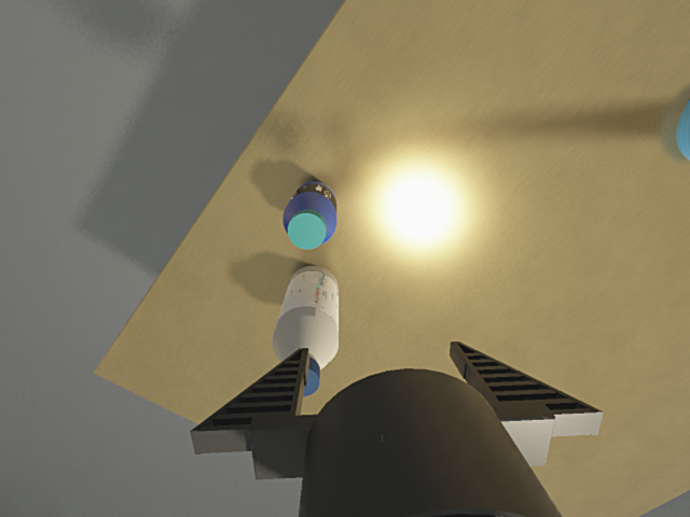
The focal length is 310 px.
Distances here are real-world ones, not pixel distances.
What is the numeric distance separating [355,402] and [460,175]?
1.003ft

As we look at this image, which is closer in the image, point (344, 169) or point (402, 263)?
point (344, 169)

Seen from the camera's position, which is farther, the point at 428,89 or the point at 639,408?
the point at 639,408

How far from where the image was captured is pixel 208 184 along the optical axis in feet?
3.77

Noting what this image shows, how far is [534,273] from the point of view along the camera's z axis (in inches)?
14.75

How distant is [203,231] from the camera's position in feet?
1.12

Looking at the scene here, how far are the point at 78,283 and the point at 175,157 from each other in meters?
0.72

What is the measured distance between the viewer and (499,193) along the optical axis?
1.101ft

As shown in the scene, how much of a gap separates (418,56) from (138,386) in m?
0.53

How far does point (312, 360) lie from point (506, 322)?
288 mm

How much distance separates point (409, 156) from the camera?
31.8 cm

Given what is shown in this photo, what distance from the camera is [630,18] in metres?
0.28

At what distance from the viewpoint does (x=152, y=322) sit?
387mm

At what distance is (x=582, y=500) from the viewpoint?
55.8 centimetres

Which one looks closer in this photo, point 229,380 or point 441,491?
point 441,491

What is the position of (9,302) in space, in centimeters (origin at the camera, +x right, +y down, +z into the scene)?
(-144.8, 18.8, 131.7)

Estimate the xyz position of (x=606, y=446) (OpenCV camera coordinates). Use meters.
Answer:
(0.430, 0.309, 0.503)

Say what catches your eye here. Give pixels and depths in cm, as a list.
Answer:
- bottle (309, 321): 26.3 cm
